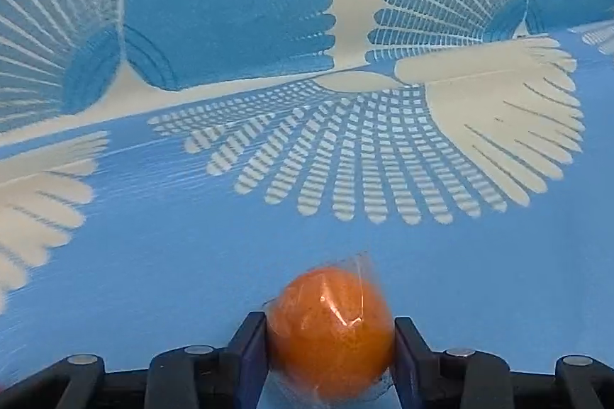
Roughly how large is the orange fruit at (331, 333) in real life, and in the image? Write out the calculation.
Actual span ~ 3.3 cm
Edge pixels: (286, 287), (376, 380)
Span in pixels = sqrt((376 - 286)**2 + (380 - 287)**2) = 129 px
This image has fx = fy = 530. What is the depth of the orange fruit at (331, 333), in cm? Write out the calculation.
Distance from the camera = focal length * actual span / span in pixels = 530 * 3.3 / 129 = 13.6 cm
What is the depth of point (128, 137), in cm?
27.4
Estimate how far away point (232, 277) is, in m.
0.21
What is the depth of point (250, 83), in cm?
31.4
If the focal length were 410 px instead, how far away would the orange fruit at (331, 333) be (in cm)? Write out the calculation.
Distance from the camera = focal length * actual span / span in pixels = 410 * 3.3 / 129 = 10.5 cm
